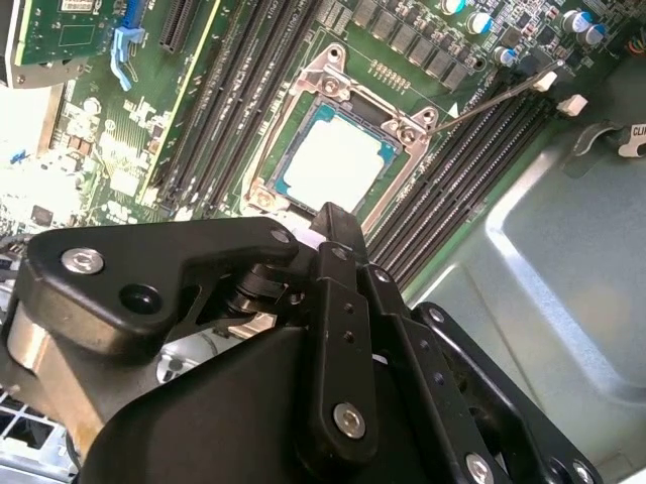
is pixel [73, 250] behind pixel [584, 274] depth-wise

No

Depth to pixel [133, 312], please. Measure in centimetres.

About 6.6 centimeters.

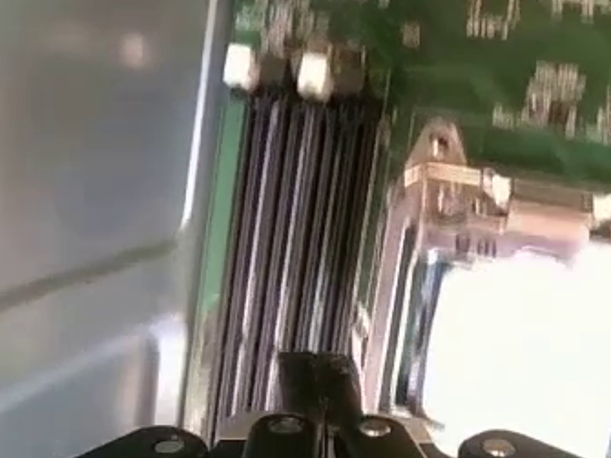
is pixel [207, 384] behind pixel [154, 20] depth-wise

Yes

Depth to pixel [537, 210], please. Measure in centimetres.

About 16.8 centimeters.

